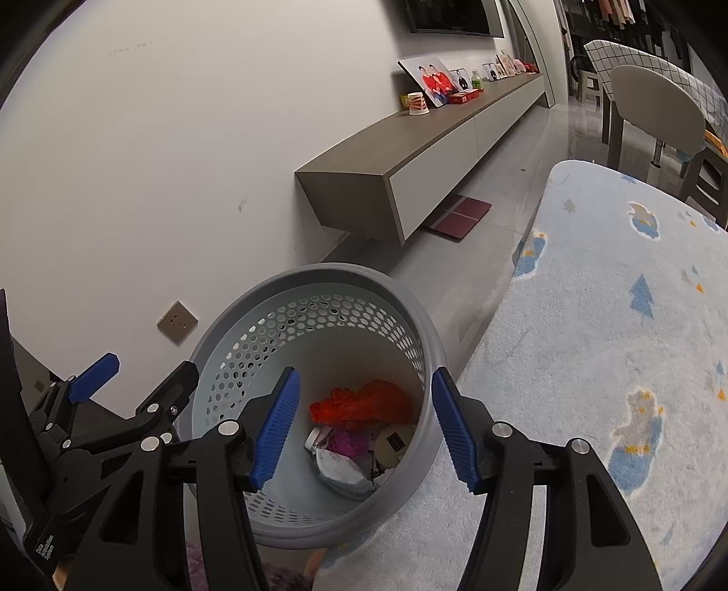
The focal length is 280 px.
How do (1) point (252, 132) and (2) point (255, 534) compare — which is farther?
(1) point (252, 132)

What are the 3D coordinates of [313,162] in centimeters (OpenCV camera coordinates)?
(-15.0, -42.2, 71.1)

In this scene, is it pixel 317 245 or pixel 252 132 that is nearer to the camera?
pixel 252 132

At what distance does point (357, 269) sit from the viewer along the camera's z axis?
0.853 ft

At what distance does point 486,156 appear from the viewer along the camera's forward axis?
1244 millimetres

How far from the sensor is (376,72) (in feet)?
2.39

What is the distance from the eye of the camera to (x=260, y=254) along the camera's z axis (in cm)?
73.1

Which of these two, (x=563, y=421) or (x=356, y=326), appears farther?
(x=356, y=326)

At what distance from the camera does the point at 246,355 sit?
32.1cm

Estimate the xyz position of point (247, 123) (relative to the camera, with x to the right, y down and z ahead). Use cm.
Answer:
(-29.7, -47.0, 54.0)

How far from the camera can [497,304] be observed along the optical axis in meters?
0.72

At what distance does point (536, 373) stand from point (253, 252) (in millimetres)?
721

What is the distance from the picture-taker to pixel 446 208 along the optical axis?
3.321 ft

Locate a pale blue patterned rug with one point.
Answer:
[614,341]

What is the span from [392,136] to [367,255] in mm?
430

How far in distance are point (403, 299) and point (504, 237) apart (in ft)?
2.66

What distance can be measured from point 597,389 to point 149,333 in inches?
32.26

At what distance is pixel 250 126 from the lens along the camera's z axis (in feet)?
1.80
